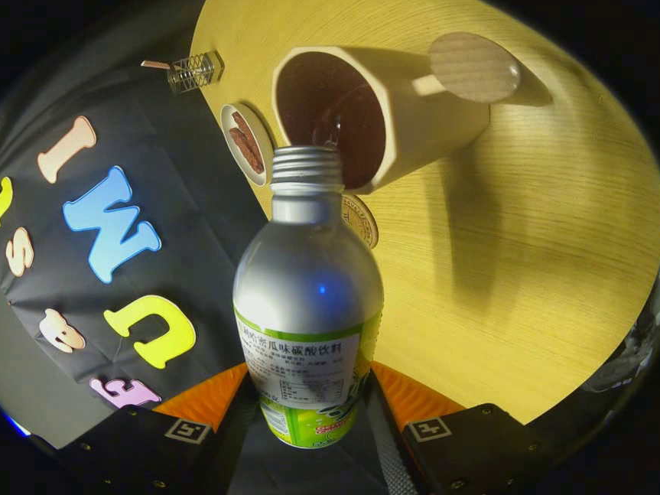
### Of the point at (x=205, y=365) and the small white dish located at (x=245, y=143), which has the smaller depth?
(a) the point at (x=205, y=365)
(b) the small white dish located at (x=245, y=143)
b

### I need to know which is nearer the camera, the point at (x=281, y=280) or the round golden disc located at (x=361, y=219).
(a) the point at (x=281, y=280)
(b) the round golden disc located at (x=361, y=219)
a

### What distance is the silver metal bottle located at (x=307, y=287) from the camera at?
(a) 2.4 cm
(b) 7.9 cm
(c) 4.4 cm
b

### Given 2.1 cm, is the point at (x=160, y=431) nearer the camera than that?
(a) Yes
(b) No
b

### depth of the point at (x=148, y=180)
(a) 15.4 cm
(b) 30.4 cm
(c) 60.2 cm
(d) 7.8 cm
c

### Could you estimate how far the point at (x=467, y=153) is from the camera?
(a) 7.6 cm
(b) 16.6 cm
b

